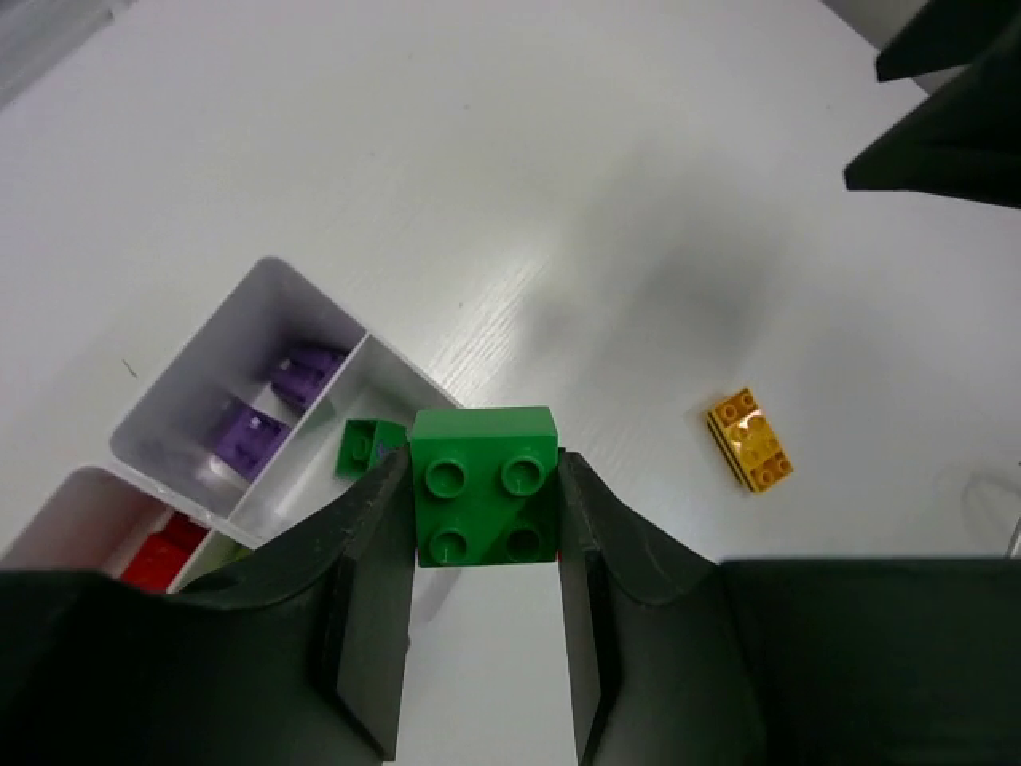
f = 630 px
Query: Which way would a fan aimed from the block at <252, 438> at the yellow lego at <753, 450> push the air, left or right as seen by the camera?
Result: Right
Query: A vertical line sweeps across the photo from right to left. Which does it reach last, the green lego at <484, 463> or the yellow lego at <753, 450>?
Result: The green lego
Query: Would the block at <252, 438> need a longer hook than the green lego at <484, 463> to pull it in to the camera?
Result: Yes
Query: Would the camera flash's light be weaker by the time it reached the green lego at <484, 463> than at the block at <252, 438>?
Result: No
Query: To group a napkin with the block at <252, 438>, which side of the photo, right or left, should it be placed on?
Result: Left
